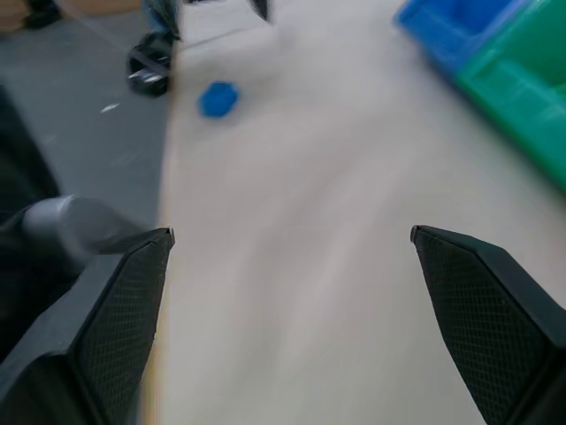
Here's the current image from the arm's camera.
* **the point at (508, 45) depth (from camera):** 0.225 meters
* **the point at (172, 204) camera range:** 0.231 meters
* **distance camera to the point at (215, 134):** 0.281 meters
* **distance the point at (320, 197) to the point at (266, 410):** 0.127 meters
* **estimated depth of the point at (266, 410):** 0.143 meters
